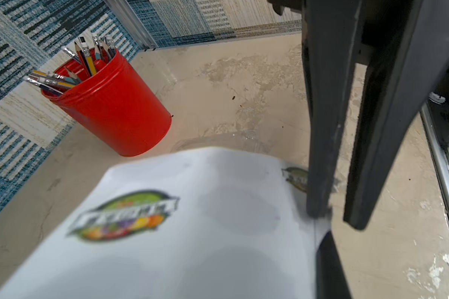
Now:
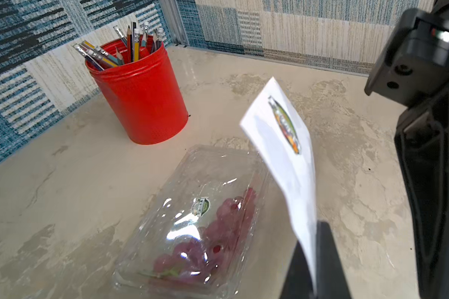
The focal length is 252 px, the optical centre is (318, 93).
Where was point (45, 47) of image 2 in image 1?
[4, 89]
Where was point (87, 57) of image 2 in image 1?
[42, 86]
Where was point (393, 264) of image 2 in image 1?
[395, 199]
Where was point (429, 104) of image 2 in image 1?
moved
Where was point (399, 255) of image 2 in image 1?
[399, 189]
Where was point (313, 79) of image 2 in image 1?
[288, 45]
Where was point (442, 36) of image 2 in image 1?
moved
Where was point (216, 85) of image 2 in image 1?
[193, 79]
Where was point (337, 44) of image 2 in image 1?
hidden
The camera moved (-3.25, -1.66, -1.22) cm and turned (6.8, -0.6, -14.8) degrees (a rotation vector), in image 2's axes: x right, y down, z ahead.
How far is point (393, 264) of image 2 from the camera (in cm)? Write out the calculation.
In image 1: (395, 199)
Lens distortion: small, but non-square pixels can throw off triangulation
Depth ≈ 31.7 cm
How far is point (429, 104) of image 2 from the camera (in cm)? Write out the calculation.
In image 1: it moved, so can't triangulate
Depth ≈ 12.4 cm
